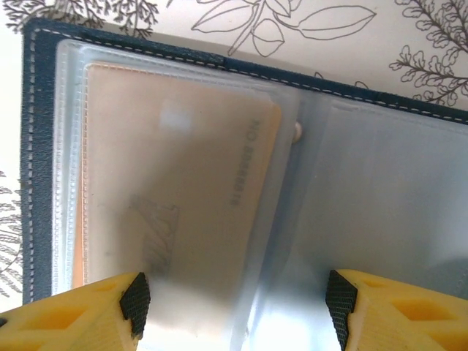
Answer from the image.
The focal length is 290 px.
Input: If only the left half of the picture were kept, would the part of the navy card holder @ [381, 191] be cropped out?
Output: yes
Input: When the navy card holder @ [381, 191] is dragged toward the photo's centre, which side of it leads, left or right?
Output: left
